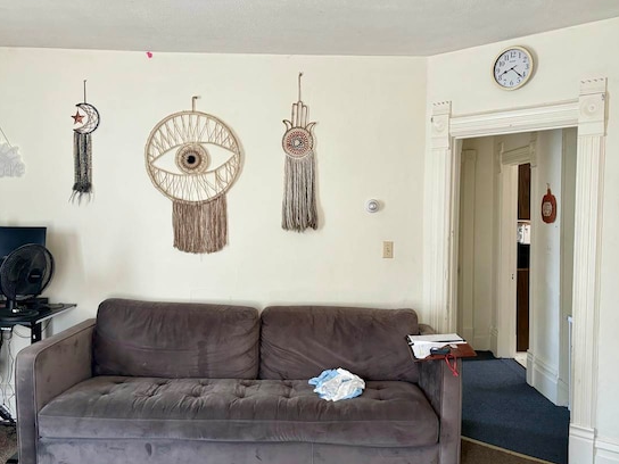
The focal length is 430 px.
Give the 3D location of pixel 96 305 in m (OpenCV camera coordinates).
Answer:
(-1.42, 0.49, 2.88)

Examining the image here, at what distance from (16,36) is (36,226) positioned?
1169 millimetres

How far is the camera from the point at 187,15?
2.29m

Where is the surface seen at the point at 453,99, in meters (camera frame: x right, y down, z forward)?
(0.90, -0.83, 2.67)

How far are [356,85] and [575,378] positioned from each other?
7.02 feet

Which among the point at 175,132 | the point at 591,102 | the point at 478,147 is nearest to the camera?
the point at 591,102

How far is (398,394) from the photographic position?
2.16 m

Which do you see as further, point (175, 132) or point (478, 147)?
point (478, 147)

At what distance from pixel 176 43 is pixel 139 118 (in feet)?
1.77

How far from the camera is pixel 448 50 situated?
2.66 meters

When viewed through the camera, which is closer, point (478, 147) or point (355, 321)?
point (355, 321)

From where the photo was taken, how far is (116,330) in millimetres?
2546

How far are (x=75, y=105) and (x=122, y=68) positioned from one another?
1.28 ft

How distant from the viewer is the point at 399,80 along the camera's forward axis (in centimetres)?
278

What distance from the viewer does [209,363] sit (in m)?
2.47

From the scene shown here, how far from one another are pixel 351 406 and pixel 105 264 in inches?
73.0

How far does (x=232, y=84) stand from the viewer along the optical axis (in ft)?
9.28

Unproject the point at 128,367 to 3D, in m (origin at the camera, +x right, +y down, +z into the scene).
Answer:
(-1.05, 0.79, 2.50)

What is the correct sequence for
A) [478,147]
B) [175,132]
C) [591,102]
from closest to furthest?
[591,102] < [175,132] < [478,147]

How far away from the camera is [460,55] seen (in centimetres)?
264

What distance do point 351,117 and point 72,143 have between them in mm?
1840

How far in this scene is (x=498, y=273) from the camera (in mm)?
4270

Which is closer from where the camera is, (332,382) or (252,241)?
(332,382)
